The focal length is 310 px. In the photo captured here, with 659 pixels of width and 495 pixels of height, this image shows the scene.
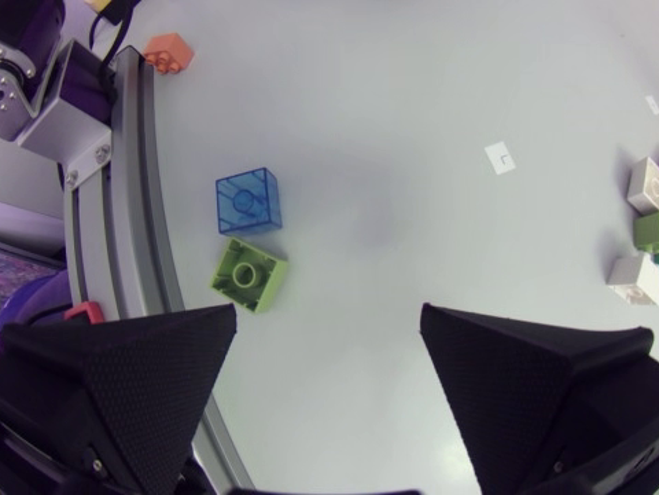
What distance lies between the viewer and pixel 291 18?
0.200 m

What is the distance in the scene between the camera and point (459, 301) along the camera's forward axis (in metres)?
0.159

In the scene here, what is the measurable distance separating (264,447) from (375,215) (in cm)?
16.1

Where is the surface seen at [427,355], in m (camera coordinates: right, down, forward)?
(0.054, 0.060, 0.159)

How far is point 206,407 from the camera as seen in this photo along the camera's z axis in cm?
16.4

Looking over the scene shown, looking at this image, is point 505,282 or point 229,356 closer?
point 505,282

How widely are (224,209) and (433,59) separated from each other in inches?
6.57

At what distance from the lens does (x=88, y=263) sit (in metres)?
0.161

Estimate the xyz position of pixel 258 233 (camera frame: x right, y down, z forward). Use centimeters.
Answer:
(-4.1, -0.8, 17.6)

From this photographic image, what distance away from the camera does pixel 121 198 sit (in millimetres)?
161

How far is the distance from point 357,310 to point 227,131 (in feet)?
0.475

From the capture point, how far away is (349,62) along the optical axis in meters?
0.186

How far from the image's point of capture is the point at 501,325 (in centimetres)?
6.4

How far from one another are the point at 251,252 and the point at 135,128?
0.423 feet

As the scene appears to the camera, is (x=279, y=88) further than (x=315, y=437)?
Yes

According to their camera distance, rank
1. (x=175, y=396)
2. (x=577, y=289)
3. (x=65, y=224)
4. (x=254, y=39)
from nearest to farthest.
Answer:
1. (x=175, y=396)
2. (x=577, y=289)
3. (x=65, y=224)
4. (x=254, y=39)

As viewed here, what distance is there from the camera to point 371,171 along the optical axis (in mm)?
175

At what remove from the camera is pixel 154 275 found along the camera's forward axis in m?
0.168

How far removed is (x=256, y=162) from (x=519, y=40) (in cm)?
21.8

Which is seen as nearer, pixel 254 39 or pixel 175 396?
pixel 175 396

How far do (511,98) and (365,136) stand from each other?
0.343ft

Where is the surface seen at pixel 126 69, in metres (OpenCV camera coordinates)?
(-0.162, -0.139, 0.179)

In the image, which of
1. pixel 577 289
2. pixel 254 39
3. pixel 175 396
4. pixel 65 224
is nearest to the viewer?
pixel 175 396
